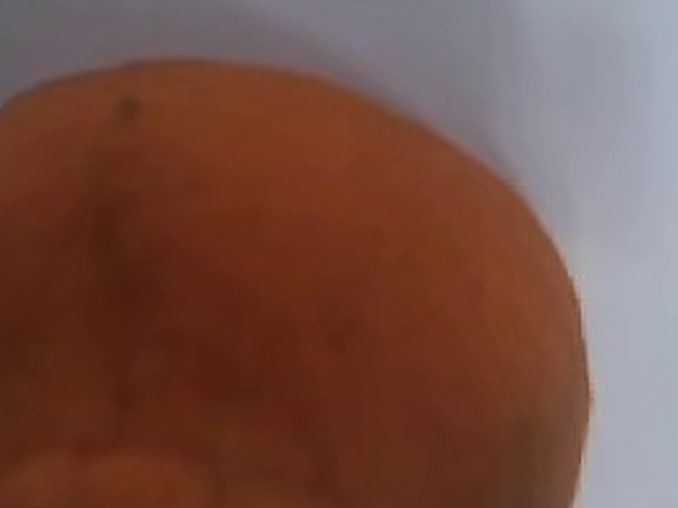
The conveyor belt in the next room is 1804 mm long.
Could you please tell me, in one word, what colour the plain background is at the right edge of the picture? Grey
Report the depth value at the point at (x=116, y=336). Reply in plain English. In camera coordinates, the point at (x=116, y=336) has a depth of 12.5 centimetres.
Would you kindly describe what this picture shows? It shows a close-up of a large, rounded, orange-brown object with a small dark spot near its top, set against a plain pale grey background.
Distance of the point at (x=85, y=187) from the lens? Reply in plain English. The point at (x=85, y=187) has a depth from the camera of 13.7 centimetres.
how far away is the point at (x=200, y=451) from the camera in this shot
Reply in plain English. In this image, the depth of the point at (x=200, y=451) is roughly 11.9 centimetres.
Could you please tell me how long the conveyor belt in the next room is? The conveyor belt in the next room is 1804 mm long.
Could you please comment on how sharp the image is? The image is blurry, with little fine detail visible.
